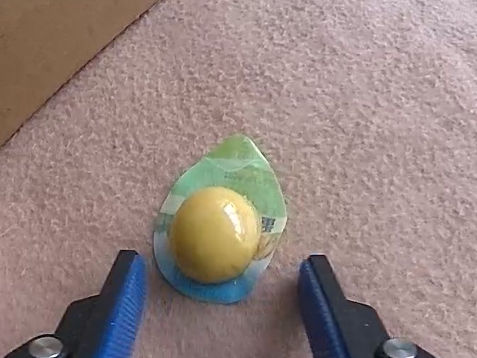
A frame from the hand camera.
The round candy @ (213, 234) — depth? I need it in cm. Close to 11.6 cm.
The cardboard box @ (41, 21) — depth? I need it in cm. Close to 13.9 cm.
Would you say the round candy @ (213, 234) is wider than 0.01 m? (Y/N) Y
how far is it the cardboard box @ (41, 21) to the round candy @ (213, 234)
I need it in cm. Around 9.2 cm, point to point.
